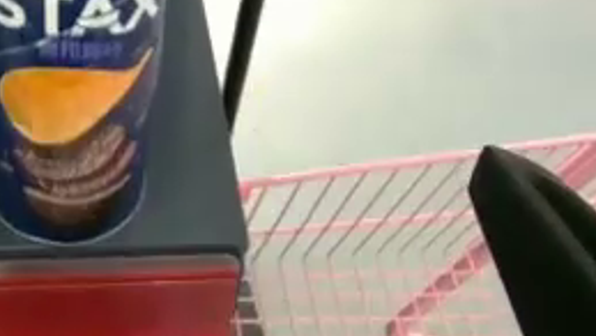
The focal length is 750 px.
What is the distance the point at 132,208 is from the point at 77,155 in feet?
0.192

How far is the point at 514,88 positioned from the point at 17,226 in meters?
1.843

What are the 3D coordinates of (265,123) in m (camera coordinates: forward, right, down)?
(1.780, -0.080, -0.101)

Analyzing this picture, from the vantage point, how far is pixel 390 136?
1839mm

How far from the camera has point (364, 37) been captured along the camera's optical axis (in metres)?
2.005

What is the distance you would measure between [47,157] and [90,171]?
0.017m

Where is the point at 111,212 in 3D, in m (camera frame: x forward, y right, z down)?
(0.286, -0.072, 0.018)

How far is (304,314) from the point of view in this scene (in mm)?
1396

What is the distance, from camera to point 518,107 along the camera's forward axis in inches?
77.84

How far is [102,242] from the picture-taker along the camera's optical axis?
0.967ft

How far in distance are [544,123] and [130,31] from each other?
1.848m

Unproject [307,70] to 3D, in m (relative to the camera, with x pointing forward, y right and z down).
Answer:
(1.901, 0.014, -0.234)

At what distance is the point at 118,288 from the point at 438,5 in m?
1.938

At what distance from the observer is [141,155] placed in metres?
0.278

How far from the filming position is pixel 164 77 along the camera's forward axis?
35.9cm

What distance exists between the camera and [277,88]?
6.059 feet

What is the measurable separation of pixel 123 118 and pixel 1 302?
10.2 cm

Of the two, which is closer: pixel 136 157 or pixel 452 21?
pixel 136 157

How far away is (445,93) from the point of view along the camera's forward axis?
1957 millimetres
